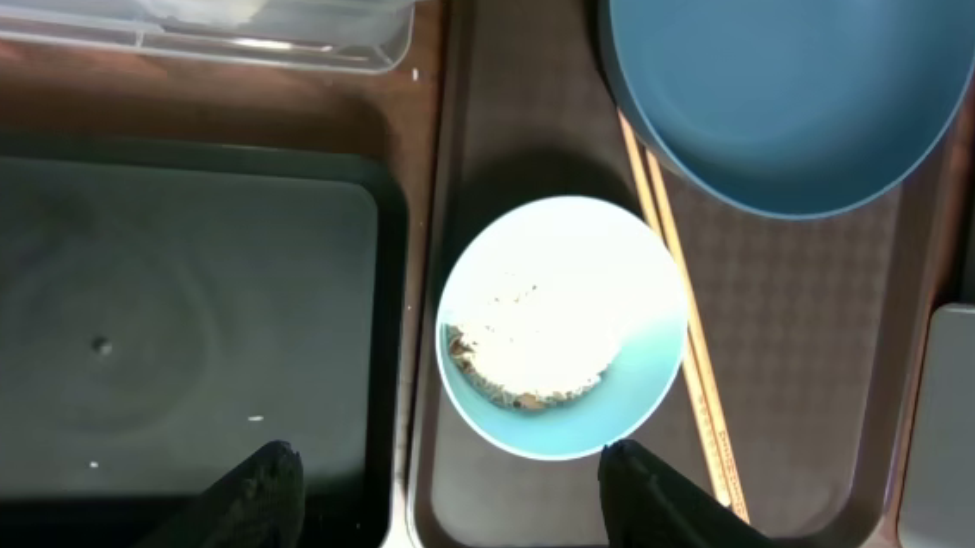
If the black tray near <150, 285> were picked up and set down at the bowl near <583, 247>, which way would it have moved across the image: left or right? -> right
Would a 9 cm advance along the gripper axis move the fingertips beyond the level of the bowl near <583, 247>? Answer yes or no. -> no
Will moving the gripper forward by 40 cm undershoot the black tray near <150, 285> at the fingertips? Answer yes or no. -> no
